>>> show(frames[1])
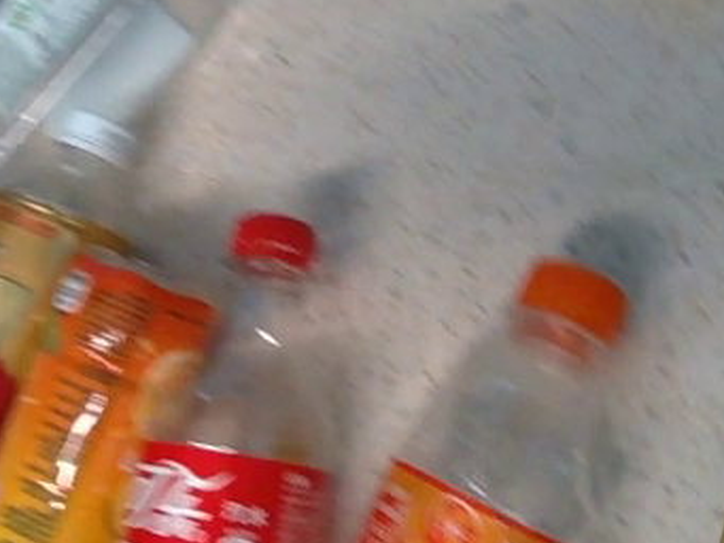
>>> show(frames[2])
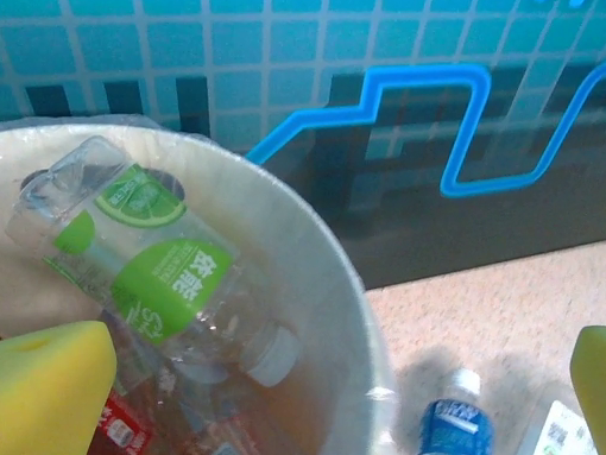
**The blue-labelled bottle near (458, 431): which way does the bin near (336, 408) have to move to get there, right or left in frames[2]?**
right

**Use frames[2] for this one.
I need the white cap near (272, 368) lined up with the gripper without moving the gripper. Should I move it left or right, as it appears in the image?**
right

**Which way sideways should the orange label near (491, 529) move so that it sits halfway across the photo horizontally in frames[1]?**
left

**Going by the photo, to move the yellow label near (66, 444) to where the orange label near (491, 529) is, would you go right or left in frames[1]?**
right

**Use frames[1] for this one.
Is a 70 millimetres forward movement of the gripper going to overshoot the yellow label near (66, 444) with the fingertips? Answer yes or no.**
no

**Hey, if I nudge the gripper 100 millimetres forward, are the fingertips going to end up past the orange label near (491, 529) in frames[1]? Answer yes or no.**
yes

